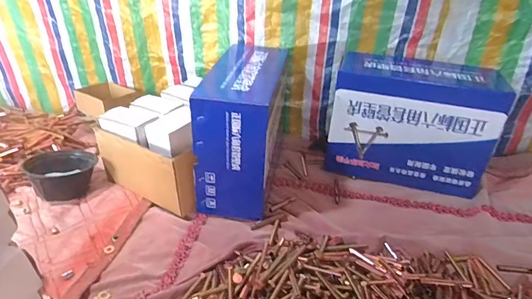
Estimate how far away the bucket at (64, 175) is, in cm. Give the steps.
Edges: (21, 169), (98, 159)
Physical size ≈ 19.5 cm
Size in pixels = √((98 - 21)² + (169 - 159)²) = 78 px
Focal length ≈ 380 px
Depth = focal length · physical size / size in pixels = 380 · 19.5 / 78 = 95.0 cm
